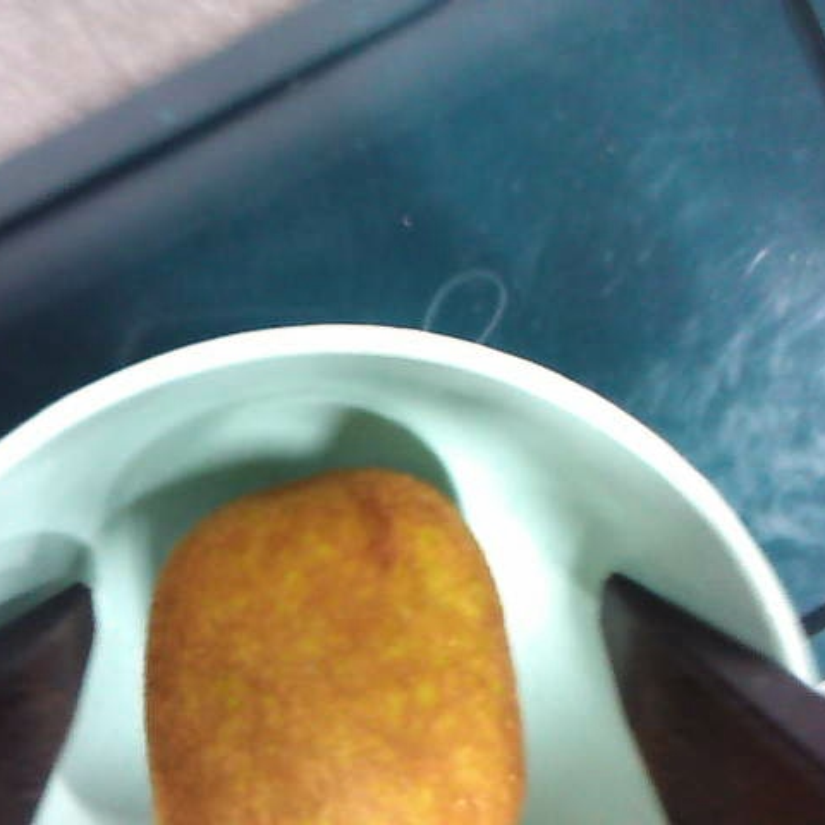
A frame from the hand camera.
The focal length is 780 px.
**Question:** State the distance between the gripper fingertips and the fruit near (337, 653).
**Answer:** It's 2 cm.

